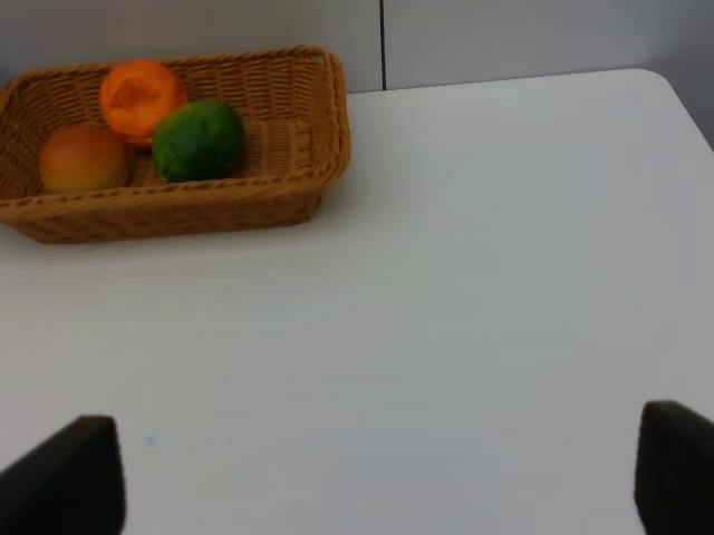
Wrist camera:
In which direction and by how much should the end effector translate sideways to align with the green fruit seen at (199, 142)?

left 12.5 cm

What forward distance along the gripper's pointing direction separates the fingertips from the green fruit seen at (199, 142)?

42.6 cm

